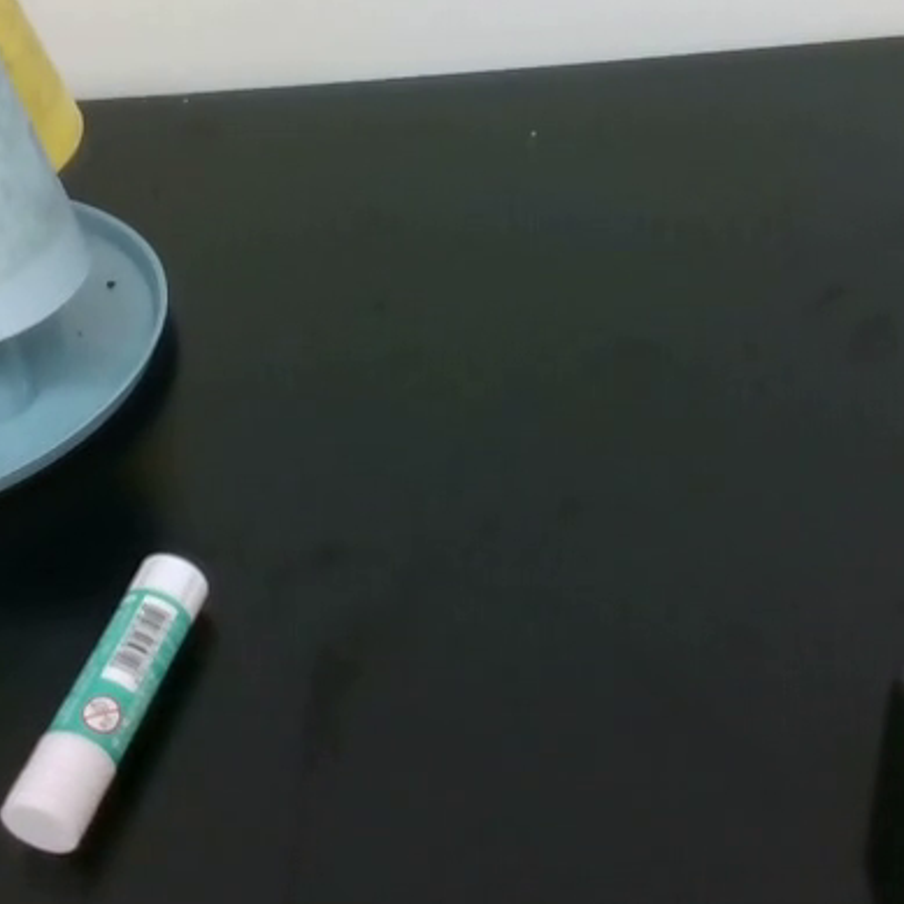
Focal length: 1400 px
Figure out the length of the glue stick @ column 52, row 802. Report lengths in inches. -> Roughly 3 inches at its longest.
Looking at this photo, what's the depth of the glue stick @ column 52, row 802? Report lengths in inches. -> Looks like 12 inches.
